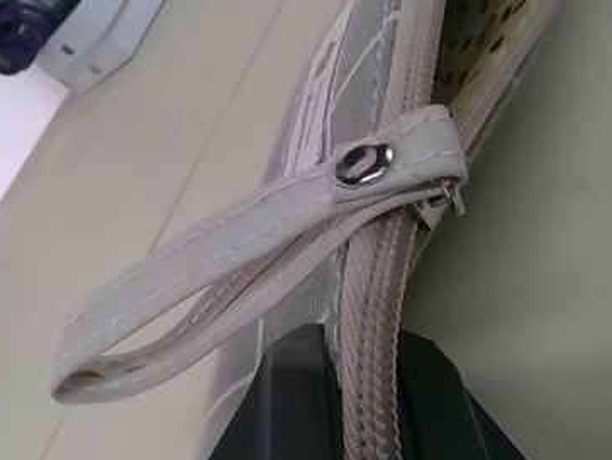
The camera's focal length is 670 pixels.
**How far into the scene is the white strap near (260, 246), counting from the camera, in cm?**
That's 8.5 cm.

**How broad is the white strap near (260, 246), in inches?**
Maybe 0.6 in.

